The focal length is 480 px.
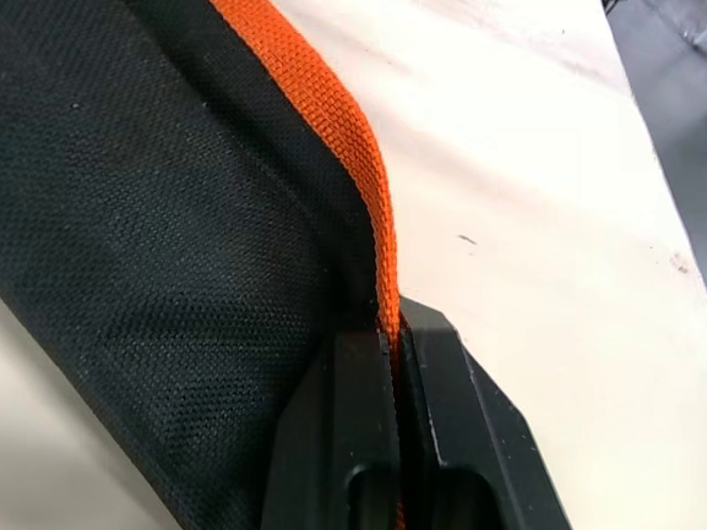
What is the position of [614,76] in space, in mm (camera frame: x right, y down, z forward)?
(135, -98, 252)

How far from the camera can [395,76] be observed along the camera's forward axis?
0.17 meters

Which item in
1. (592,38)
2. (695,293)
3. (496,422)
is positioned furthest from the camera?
(592,38)

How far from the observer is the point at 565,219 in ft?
0.54

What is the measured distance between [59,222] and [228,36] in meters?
0.05

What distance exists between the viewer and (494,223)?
5.78 inches

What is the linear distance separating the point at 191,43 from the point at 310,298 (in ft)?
0.20

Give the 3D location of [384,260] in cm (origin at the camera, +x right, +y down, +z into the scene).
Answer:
(0.5, -0.1, 8.5)

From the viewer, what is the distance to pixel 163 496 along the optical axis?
0.228 feet

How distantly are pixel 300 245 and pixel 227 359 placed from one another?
28 mm

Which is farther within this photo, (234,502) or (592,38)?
(592,38)

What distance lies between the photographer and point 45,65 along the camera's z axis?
0.280 ft

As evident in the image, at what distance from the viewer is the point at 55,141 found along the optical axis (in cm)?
8.2

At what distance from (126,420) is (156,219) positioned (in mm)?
35

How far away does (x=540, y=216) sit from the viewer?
159 mm

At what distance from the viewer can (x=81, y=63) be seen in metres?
0.09

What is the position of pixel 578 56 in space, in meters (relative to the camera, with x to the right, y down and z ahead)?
(0.116, -0.107, 0.249)

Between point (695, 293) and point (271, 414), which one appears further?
point (695, 293)

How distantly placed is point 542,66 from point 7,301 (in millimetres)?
232

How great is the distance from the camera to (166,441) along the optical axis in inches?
2.77

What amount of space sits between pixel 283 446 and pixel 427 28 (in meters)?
0.20

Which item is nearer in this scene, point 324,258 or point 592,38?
point 324,258

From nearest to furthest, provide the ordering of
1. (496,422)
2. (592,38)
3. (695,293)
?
(496,422), (695,293), (592,38)
